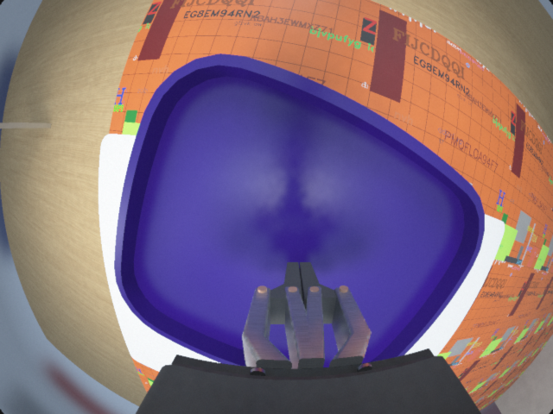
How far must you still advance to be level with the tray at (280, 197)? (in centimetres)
0.6 centimetres
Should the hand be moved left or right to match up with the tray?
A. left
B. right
A. left
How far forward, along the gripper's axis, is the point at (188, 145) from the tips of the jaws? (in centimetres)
0.6 centimetres
